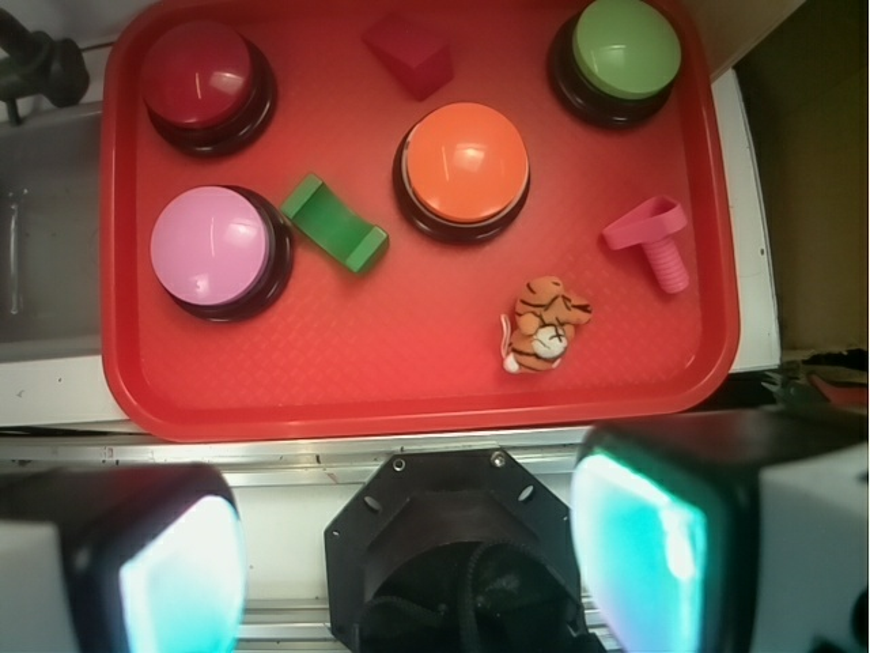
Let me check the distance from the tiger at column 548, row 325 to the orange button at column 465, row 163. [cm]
10.6 centimeters
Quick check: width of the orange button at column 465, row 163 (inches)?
2.9 inches
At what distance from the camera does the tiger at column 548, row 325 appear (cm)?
26.2 centimeters
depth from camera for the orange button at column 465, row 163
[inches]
10.2 inches
